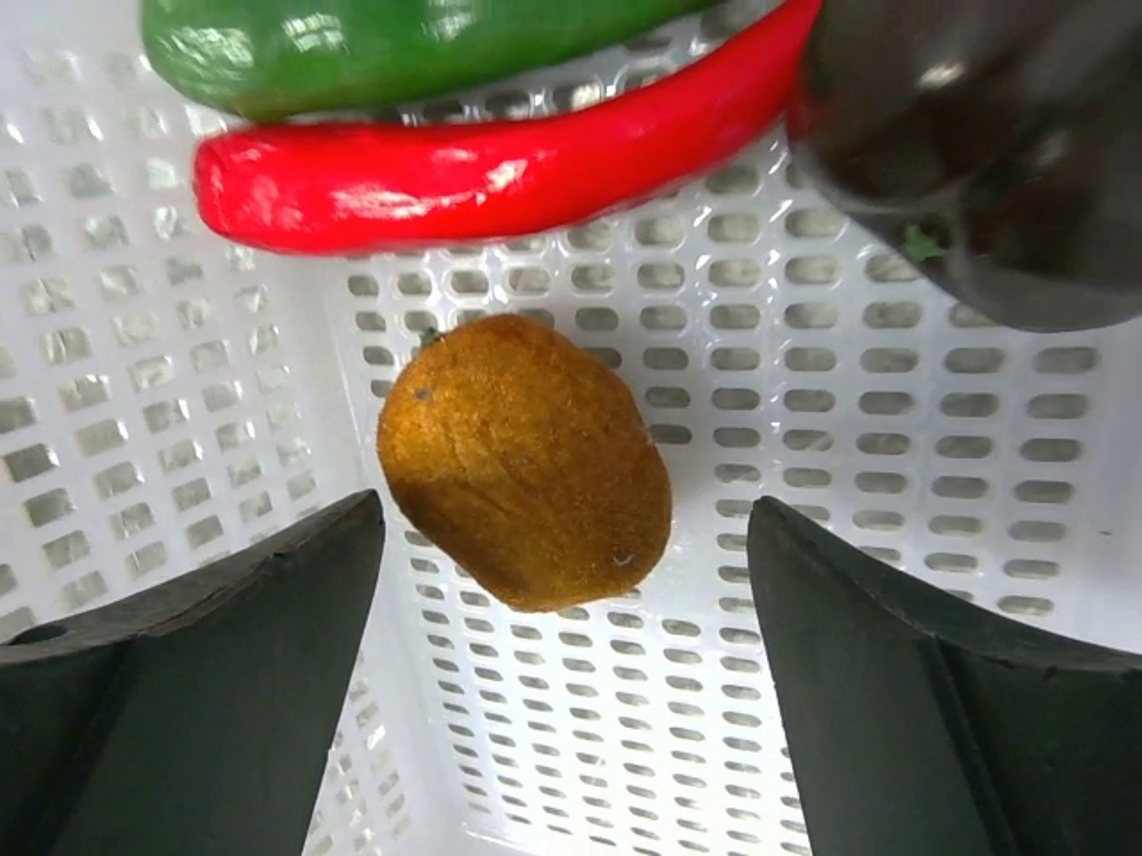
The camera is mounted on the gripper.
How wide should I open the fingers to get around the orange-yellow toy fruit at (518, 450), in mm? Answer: 60 millimeters.
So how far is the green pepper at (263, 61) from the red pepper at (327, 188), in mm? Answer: 24 millimeters.
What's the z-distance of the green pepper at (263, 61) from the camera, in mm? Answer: 128 millimeters.
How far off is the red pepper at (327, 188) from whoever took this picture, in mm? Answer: 138 millimeters.
